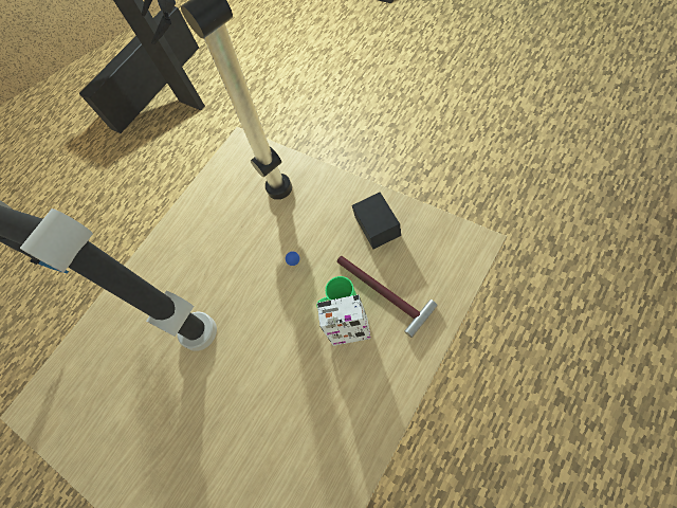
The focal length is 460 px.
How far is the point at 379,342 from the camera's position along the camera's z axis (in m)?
1.227

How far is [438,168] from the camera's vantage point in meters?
2.339

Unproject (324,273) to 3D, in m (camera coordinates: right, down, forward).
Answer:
(-0.041, 0.057, 1.345)

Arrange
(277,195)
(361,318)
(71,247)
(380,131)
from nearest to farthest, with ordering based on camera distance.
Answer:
(71,247), (361,318), (277,195), (380,131)

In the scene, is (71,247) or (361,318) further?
(361,318)

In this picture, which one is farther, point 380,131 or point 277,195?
point 380,131

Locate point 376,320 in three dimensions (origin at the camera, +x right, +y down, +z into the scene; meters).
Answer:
(0.102, 0.179, 1.256)

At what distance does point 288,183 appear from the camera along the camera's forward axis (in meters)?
1.468

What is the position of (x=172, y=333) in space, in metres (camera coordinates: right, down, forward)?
(-0.411, 0.198, 1.152)

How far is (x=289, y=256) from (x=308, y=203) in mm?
211

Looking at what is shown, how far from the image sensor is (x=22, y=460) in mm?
2043

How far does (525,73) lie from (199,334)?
2216 millimetres

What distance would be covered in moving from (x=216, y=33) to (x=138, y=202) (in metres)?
1.926

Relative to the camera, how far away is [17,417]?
1.313 meters

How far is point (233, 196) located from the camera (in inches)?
60.18

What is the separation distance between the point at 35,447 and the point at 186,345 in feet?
1.610

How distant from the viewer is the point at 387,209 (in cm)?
132.1

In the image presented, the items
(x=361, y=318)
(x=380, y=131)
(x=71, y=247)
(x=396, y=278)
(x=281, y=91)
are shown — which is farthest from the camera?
(x=281, y=91)

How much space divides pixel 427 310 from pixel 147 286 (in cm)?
69.2

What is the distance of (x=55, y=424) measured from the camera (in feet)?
4.211

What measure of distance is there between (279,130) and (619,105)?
1.768 metres

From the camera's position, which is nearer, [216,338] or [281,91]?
[216,338]

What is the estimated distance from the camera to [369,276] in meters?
1.290
